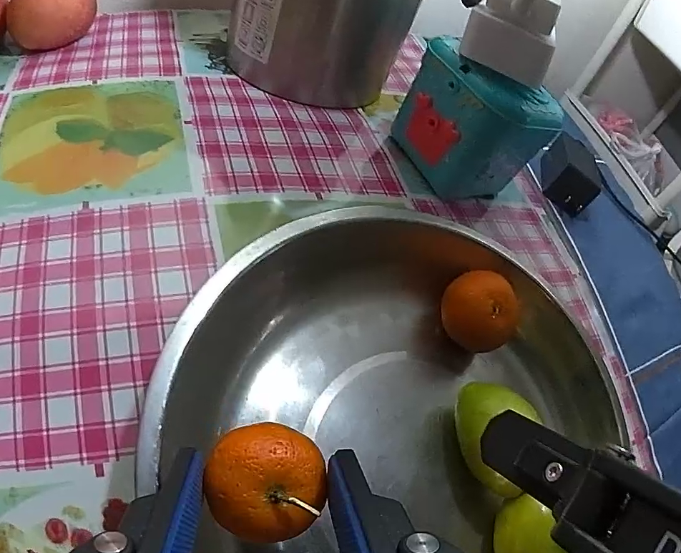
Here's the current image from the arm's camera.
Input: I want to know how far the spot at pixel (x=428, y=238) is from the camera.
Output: It's 21.5 cm away.
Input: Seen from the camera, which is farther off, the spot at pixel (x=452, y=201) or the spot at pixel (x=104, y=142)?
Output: The spot at pixel (x=452, y=201) is the more distant one.
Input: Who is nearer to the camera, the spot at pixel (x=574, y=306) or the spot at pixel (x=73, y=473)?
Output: The nearer one is the spot at pixel (x=73, y=473).
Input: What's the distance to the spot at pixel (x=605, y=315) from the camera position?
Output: Its depth is about 28.8 cm.
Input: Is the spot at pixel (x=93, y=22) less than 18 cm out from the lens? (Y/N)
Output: N.
